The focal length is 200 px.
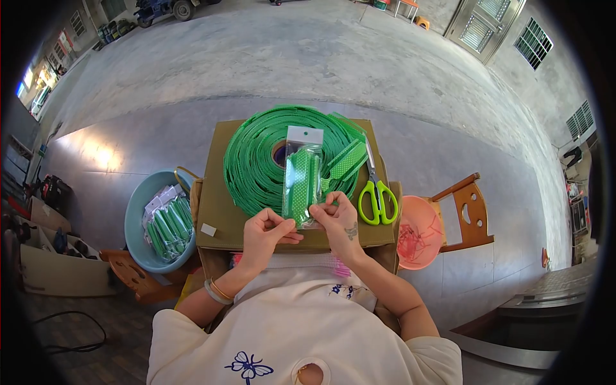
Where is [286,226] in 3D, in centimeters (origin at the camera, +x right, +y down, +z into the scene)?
(-2.7, 5.3, 31.6)

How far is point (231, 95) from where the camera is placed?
1.161 meters

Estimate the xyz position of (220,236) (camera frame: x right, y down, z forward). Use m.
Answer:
(-0.180, 0.093, 0.395)

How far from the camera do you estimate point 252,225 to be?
306 millimetres

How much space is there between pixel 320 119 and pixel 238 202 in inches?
10.75

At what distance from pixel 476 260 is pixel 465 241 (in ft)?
2.062

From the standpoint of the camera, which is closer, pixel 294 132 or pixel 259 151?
pixel 294 132

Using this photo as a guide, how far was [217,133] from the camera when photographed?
0.486 meters

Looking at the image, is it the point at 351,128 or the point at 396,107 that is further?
the point at 396,107

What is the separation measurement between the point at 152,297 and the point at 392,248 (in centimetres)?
65.6

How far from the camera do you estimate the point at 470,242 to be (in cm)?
48.4

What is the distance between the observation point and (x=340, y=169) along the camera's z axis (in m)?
0.403

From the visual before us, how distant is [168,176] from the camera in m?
0.601

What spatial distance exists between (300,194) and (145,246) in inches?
24.69

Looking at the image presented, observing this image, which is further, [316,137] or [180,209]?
[180,209]

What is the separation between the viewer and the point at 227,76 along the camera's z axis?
126.8cm

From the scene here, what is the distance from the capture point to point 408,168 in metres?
1.009

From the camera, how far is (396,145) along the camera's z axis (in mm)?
1073

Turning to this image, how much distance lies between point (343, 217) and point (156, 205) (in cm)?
62.2

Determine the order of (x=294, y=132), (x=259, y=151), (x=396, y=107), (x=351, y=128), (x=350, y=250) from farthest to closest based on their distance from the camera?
(x=396, y=107) > (x=351, y=128) > (x=259, y=151) > (x=294, y=132) > (x=350, y=250)

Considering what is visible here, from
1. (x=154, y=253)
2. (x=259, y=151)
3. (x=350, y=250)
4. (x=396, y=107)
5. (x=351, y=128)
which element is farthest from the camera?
(x=396, y=107)

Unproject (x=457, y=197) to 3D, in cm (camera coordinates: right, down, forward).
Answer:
(56.6, 1.4, 55.7)

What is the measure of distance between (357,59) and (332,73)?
1.184 ft
